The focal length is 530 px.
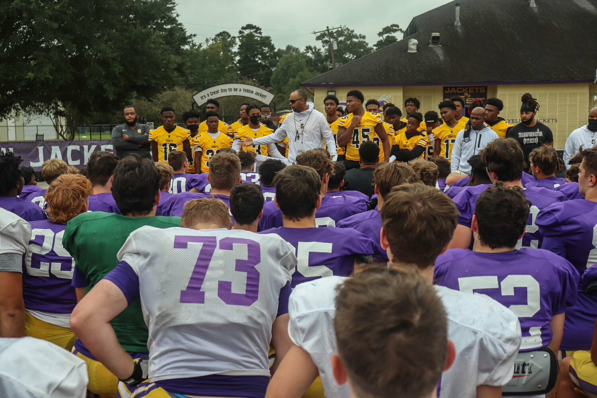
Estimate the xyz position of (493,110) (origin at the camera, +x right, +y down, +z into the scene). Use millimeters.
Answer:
(3414, -1555, 9328)

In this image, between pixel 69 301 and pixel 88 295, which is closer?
pixel 88 295

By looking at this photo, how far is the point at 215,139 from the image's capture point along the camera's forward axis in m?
9.84

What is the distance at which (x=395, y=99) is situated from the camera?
28391 mm

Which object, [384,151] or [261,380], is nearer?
[261,380]

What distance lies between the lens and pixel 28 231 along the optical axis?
3270 millimetres

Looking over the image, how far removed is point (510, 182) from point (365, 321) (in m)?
3.50

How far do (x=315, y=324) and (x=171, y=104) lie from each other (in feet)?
153

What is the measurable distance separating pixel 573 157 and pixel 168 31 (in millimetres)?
35211

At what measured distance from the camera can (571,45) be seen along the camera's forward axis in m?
30.1

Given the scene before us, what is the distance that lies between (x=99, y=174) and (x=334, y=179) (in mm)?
2281

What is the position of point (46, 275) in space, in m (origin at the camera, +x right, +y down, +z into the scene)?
(-1.67, 0.51, 3.54)

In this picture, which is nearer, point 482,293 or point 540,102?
point 482,293

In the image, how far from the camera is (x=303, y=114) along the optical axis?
28.5ft

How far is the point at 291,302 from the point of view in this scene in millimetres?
1934

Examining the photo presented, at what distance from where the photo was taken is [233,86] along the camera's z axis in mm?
18469

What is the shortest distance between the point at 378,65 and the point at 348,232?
27705 mm

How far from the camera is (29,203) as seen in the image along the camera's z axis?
4.32m

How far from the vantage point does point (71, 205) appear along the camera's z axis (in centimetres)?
363

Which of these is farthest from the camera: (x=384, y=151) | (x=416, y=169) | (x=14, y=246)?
(x=384, y=151)

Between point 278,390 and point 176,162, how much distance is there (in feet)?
16.6

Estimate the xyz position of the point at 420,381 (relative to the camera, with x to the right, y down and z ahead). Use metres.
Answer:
(0.30, 0.45, 1.30)

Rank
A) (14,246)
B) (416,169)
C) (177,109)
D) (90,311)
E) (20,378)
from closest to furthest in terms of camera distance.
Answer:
(20,378) → (90,311) → (14,246) → (416,169) → (177,109)
